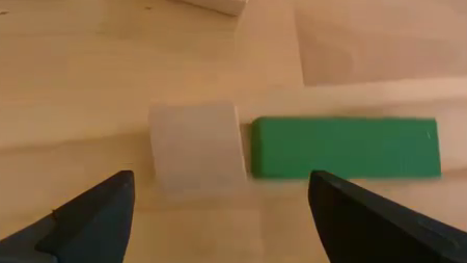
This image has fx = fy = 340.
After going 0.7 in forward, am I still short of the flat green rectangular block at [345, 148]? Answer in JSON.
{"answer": true}

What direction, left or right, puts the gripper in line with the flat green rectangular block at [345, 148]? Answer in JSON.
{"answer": "right"}

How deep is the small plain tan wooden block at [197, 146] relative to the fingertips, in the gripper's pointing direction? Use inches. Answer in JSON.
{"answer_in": 1.1}

